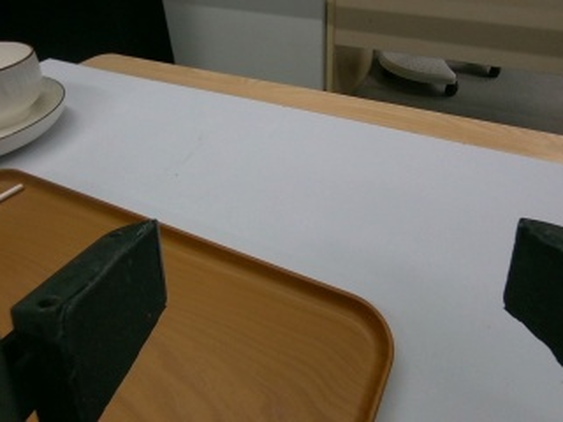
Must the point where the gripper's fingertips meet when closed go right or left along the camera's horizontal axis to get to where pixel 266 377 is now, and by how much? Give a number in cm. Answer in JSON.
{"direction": "left", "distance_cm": 2.2}

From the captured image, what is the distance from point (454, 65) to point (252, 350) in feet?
6.625

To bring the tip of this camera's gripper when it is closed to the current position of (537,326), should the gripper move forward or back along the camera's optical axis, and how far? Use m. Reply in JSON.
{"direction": "back", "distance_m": 0.028}

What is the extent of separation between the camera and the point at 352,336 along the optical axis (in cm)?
21.8

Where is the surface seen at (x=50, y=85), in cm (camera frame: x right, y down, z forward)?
(-25.6, -13.9, 43.3)

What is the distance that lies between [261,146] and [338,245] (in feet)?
0.486

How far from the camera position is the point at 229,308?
23.8cm

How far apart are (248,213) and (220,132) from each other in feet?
0.439

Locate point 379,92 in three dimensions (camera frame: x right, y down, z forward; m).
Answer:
(0.439, -0.533, 1.695)

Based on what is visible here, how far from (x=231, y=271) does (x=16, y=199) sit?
20.9cm

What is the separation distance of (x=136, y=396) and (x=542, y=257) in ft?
0.654

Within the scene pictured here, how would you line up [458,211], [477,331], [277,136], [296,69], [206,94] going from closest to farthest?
[477,331] → [458,211] → [277,136] → [206,94] → [296,69]

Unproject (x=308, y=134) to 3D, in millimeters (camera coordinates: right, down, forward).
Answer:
(28, -78, 390)

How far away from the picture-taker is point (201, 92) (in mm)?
478

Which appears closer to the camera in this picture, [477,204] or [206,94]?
[477,204]

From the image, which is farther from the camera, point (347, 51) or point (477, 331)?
point (347, 51)

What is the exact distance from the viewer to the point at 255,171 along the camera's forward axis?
13.71 inches

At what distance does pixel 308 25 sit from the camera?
1.338 m

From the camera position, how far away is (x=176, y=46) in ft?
5.394

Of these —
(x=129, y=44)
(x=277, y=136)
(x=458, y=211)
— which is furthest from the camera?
(x=129, y=44)

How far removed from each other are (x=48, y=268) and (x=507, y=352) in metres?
0.298

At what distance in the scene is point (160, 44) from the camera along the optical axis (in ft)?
4.966

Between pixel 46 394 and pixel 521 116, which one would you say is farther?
pixel 521 116

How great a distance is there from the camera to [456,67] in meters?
1.846

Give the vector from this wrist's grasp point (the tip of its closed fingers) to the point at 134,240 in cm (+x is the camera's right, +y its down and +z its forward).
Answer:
(-4.5, 0.0, -3.1)

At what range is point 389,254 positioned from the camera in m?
0.266

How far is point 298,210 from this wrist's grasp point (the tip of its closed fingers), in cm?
19.4
